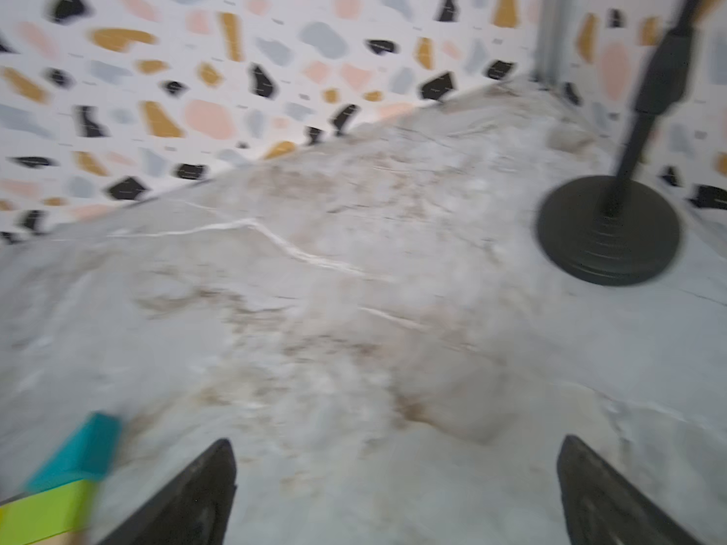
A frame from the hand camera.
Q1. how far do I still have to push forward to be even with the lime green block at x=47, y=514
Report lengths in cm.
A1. Approximately 6.9cm.

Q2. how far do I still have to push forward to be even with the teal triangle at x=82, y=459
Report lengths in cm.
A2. Approximately 9.1cm.

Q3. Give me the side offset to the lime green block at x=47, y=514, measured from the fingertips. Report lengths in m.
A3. Left by 0.247m.

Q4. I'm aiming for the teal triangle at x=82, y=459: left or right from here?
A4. Left.

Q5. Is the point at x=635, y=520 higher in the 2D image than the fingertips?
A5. No.

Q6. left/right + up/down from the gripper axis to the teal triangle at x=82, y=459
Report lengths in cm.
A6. Left by 23.0cm, down by 13.6cm.

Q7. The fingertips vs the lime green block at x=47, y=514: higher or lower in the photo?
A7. Higher.

